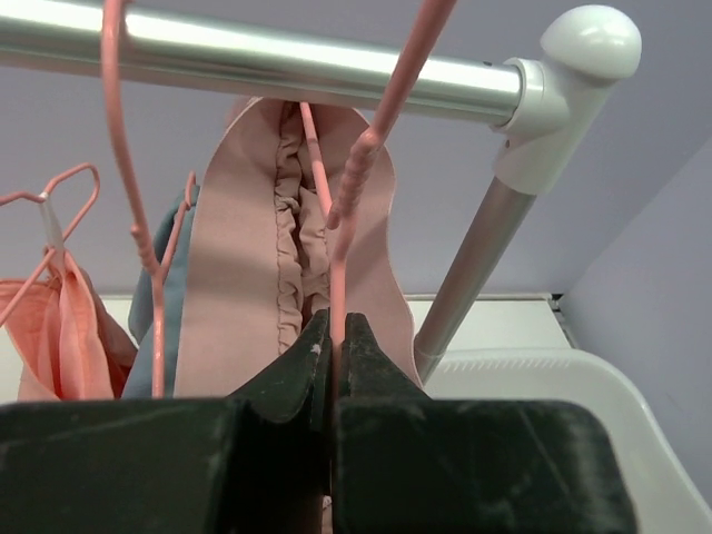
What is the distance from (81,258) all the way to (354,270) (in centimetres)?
54.8

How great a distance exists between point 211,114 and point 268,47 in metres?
0.378

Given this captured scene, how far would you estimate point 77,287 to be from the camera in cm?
32.5

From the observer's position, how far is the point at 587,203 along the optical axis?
2.193 feet

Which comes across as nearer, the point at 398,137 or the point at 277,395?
the point at 277,395

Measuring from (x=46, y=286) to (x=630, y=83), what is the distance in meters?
0.641

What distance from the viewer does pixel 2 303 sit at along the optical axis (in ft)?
1.013

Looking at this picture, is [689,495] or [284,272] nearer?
[284,272]

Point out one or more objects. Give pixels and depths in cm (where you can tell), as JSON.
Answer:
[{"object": "rail", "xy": [278, 58], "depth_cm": 12.5}, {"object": "pink hanger", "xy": [382, 106]}]

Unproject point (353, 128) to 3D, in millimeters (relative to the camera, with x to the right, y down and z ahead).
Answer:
(-3, -72, 216)

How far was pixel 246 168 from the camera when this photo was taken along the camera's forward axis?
20.1 cm

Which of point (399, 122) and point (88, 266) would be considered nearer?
point (399, 122)

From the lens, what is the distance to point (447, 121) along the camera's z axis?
515mm

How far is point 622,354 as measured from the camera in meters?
0.736

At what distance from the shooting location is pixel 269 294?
196mm

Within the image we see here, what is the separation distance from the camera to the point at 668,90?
20.80 inches

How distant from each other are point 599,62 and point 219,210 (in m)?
0.152

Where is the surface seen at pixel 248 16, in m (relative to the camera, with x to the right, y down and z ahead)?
(-0.100, -0.233, 0.391)
